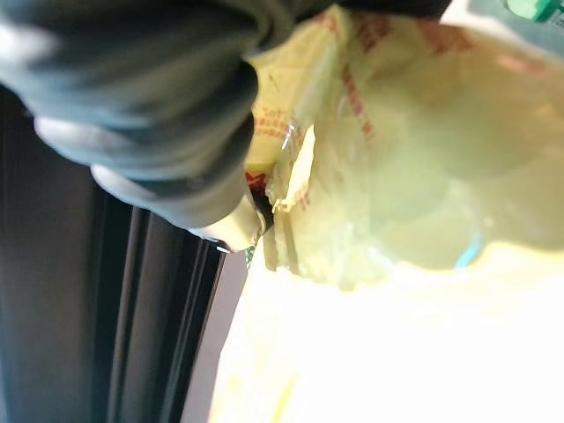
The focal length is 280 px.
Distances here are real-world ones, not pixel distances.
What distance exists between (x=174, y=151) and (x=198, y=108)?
1.1 centimetres

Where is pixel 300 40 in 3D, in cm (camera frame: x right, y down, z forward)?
(1.4, -8.3, 12.6)

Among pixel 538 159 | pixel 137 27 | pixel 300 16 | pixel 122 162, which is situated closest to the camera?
pixel 137 27

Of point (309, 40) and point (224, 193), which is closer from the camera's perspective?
point (224, 193)

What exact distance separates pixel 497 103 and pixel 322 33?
91 mm

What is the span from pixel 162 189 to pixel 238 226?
4.6cm

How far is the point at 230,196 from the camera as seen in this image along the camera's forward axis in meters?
0.096

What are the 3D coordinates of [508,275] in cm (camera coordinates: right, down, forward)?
(12.8, 2.7, 15.0)

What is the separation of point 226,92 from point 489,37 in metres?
0.147

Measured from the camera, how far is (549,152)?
5.05 inches

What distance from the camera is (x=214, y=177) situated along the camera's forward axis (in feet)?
0.263

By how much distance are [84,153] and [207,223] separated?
48 mm

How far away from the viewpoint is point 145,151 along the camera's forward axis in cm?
6.4

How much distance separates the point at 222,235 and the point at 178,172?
0.055 metres

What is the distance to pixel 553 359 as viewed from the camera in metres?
0.142

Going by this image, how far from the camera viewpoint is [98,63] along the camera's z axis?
1.84 inches

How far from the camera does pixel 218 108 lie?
63 millimetres

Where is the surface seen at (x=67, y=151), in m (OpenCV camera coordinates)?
(-0.047, -0.017, 0.064)

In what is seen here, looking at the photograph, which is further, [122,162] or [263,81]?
[263,81]

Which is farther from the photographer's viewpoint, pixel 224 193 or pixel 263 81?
pixel 263 81

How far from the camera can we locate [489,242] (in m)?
0.147

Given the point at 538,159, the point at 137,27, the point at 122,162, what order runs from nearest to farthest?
the point at 137,27 < the point at 122,162 < the point at 538,159

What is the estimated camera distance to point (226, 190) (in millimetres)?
90
